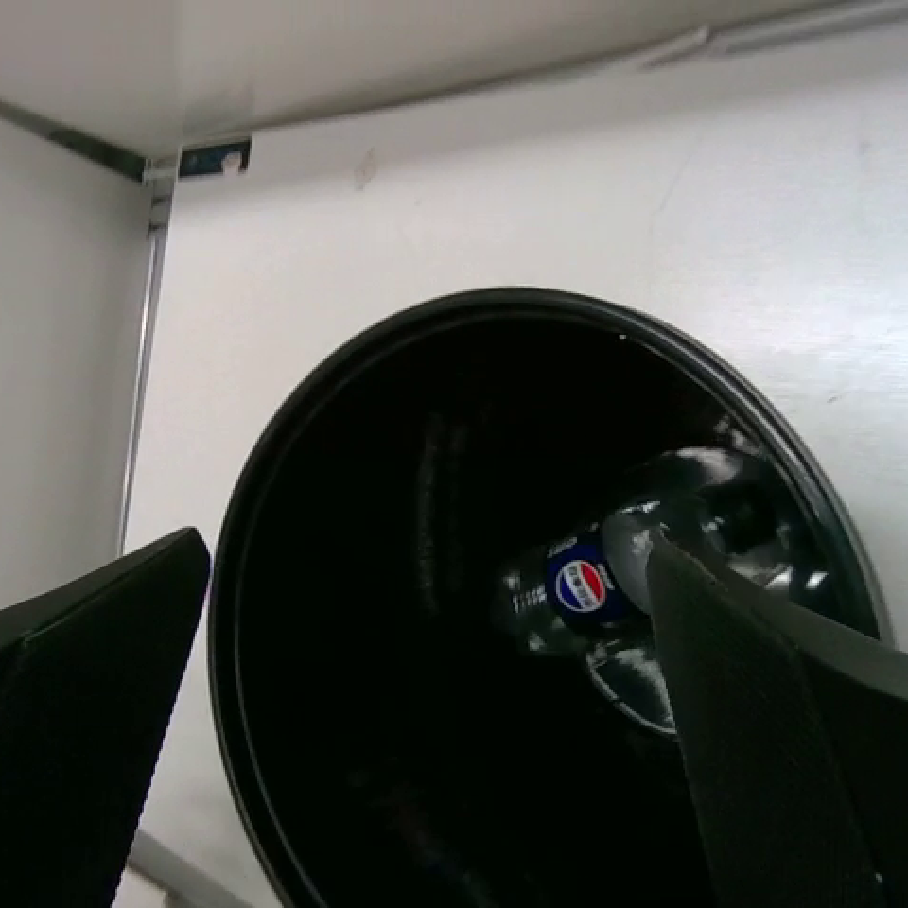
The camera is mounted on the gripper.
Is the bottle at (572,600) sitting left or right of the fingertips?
The bottle at (572,600)? right.
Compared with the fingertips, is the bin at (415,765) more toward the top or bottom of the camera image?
The bin at (415,765) is closer to the bottom edge than the fingertips.
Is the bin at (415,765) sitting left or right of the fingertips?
The bin at (415,765)? left.
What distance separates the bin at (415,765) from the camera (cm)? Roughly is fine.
I'd estimate 34 centimeters.
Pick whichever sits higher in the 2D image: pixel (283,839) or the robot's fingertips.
The robot's fingertips are higher in the 2D image.
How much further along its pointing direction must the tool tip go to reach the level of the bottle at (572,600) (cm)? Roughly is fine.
10 centimeters more.
